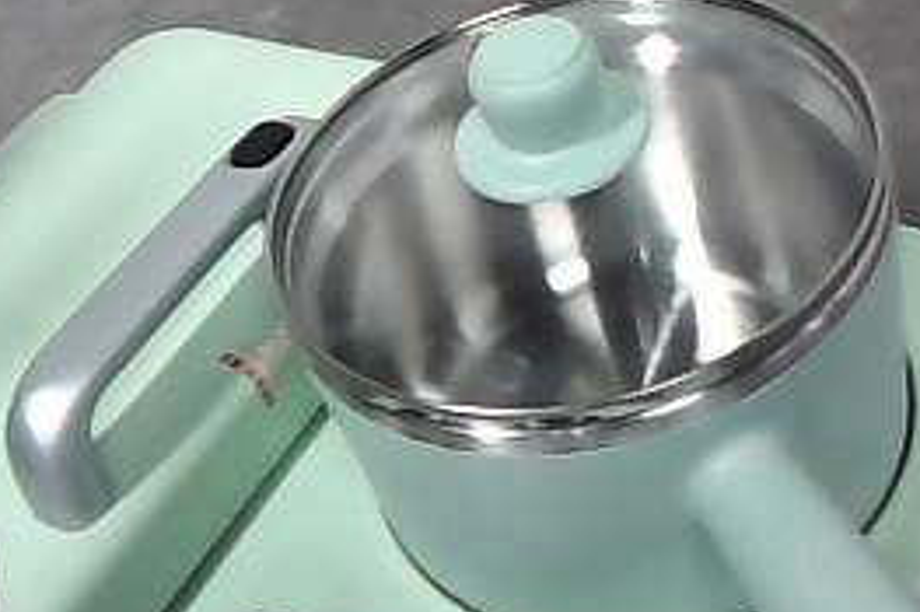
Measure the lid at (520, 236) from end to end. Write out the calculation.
Physical span: about 15.1 cm
Opposite edges: (287, 315), (877, 118)
Span in pixels = sqrt((877 - 287)^2 + (315 - 118)^2) = 622 px
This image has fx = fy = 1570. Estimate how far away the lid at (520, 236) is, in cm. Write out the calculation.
Distance = focal length * physical span / span in pixels = 1570 * 15.1 / 622 = 38.1 cm
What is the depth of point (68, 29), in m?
0.783
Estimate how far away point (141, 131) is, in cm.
54.2
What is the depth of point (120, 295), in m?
0.430
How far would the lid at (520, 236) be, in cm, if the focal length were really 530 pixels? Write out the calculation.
Distance = focal length * physical span / span in pixels = 530 * 15.1 / 622 = 12.9 cm
